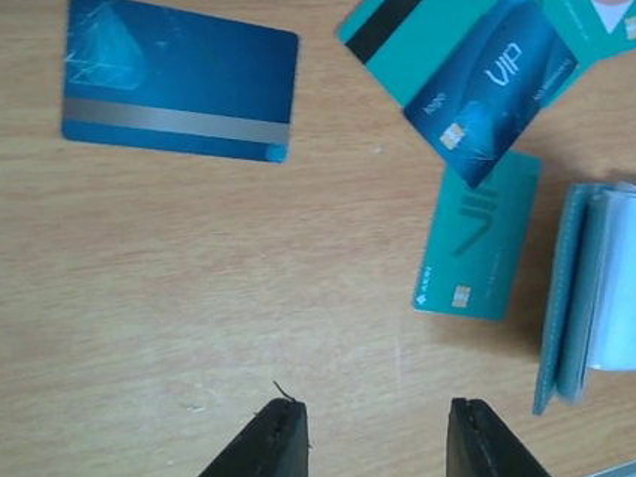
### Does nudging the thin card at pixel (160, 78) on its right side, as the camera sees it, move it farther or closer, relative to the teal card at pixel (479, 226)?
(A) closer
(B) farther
B

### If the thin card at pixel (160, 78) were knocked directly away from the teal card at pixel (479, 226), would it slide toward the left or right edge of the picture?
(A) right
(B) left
B

